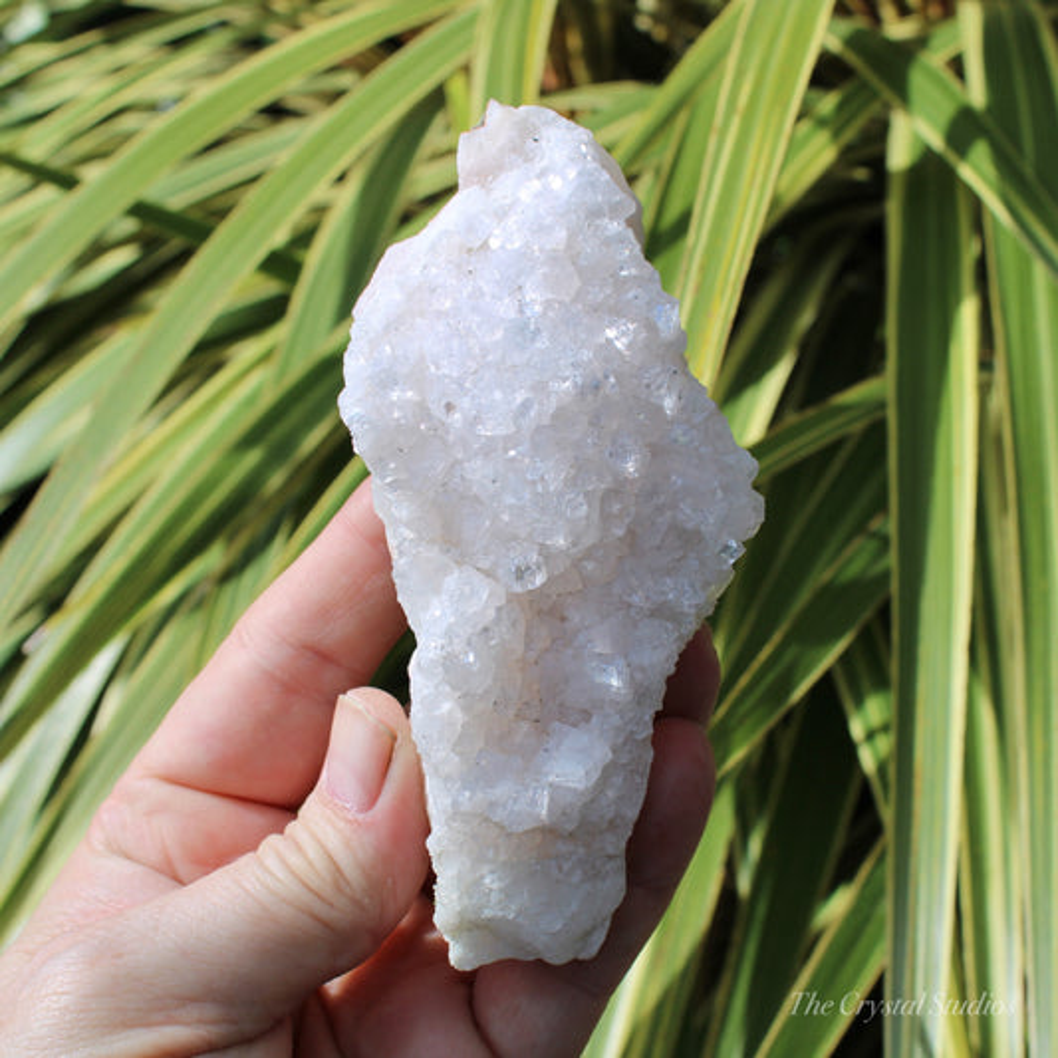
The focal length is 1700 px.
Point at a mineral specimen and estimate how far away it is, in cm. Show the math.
Position in the image: (536, 521)
Edges: (530, 110), (548, 961)
Apparent size = sqrt((548 - 530)^2 + (961 - 110)^2) = 851 px
Physical size ≈ 13.3 cm
Distance = focal length * physical size / apparent size = 1700 * 13.3 / 851 = 26.6 cm
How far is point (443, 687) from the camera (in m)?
0.260
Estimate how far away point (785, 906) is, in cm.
35.4
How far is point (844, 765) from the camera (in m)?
0.378
